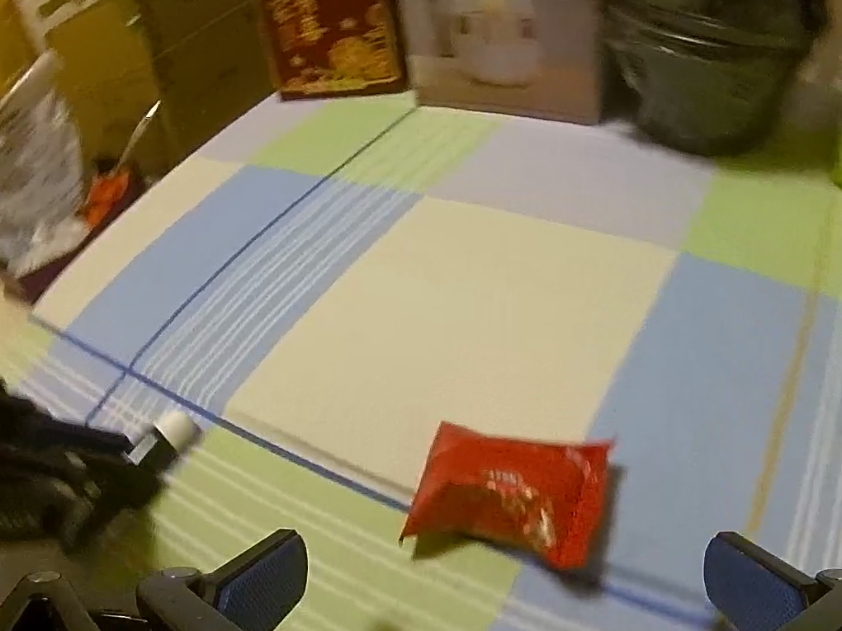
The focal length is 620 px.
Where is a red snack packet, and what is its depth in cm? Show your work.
Position in the image: (522, 493)
Opposite edges: (422, 474), (603, 508)
Span in pixels = sqrt((603 - 422)^2 + (508 - 474)^2) = 184 px
Actual span: about 5.9 cm
Distance = focal length * actual span / span in pixels = 620 * 5.9 / 184 = 19.9 cm
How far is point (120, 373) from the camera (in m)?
0.268
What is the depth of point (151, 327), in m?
0.287
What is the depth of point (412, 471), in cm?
22.5
